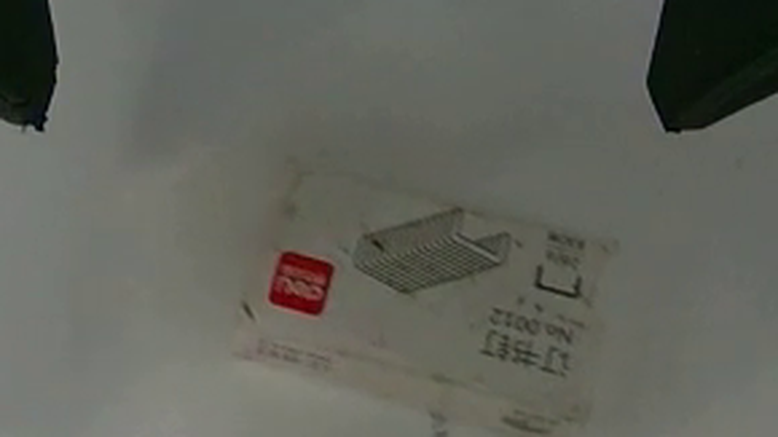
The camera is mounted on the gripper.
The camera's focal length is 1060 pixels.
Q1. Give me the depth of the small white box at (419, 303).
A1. 157 mm

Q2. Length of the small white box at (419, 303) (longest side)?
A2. 51 mm

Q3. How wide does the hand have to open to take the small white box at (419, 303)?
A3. 31 mm

